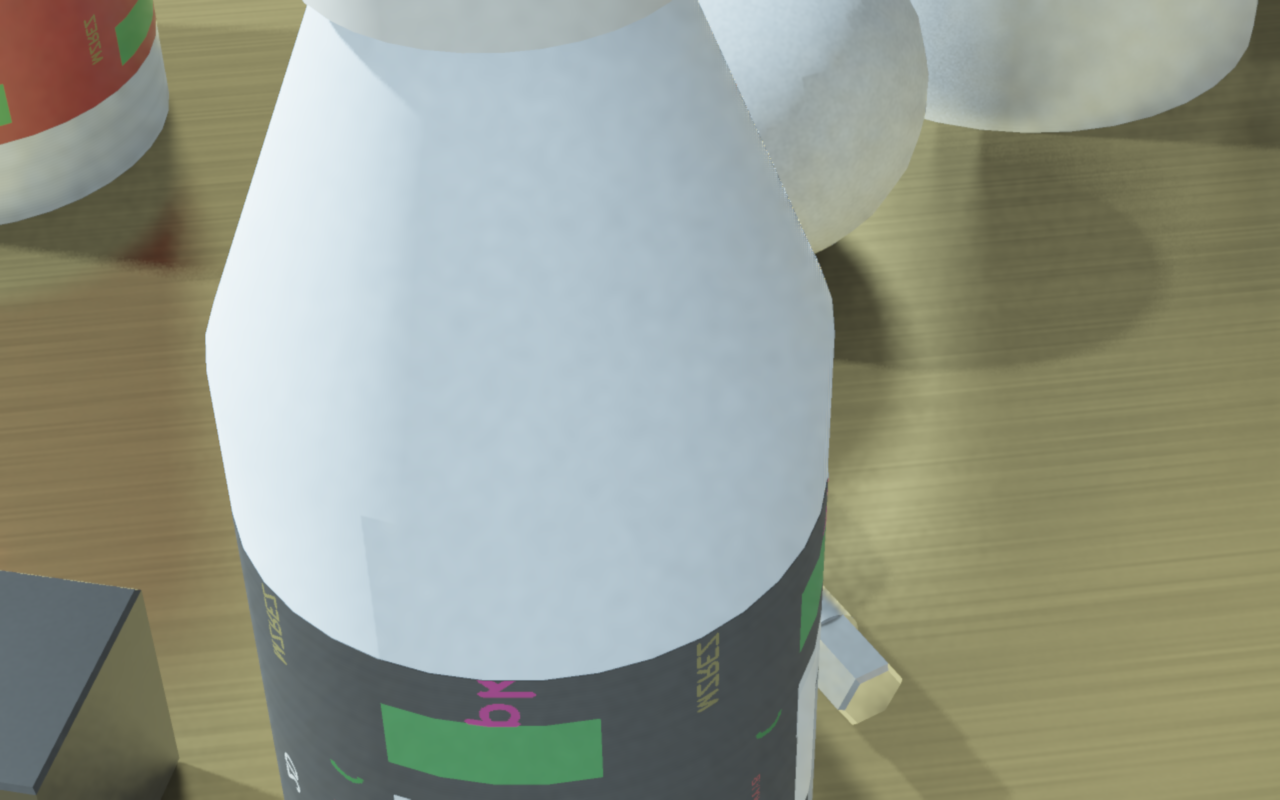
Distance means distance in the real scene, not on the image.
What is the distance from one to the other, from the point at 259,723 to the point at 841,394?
10.0 centimetres

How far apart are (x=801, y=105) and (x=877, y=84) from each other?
0.043 feet

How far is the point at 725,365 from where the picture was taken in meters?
0.165

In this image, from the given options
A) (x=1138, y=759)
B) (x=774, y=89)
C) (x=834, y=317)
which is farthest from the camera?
(x=834, y=317)

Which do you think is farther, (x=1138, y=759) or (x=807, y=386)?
(x=1138, y=759)

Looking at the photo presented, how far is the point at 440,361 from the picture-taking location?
0.159 metres

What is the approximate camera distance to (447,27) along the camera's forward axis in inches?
5.81

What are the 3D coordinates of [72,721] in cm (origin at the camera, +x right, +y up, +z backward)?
(-6.2, -3.5, -25.2)

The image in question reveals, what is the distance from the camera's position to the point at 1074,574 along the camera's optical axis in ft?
1.015

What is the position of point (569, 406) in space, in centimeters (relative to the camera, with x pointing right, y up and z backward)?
(-0.5, 0.0, -16.0)

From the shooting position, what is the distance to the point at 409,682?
0.576 feet

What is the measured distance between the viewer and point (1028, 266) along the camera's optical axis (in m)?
0.361

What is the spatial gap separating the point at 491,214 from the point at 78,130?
0.233m

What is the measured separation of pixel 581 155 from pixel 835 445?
0.179 metres

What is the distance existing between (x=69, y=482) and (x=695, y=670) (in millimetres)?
171

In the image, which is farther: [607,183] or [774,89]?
[774,89]

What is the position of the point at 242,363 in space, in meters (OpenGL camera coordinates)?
(-0.030, 0.003, -0.171)

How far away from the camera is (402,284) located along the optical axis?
0.519ft

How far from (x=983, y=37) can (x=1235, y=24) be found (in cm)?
4.9

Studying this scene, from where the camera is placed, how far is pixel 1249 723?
289 millimetres

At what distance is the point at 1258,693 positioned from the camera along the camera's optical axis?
293 millimetres

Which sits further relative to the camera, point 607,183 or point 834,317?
point 834,317

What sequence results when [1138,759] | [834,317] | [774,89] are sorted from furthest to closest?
[834,317] > [774,89] > [1138,759]
